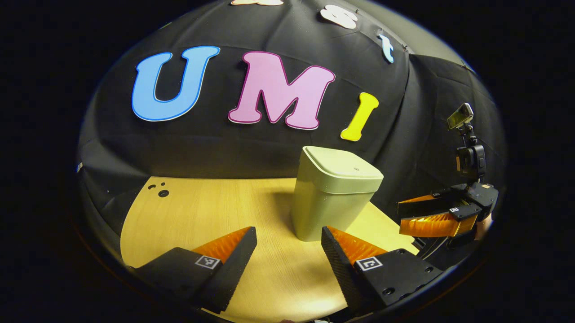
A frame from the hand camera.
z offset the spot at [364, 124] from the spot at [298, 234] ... 24 cm
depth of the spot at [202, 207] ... 42 cm
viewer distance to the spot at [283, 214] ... 48 cm
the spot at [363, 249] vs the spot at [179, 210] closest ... The spot at [363, 249]
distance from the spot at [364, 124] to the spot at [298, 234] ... 63 cm
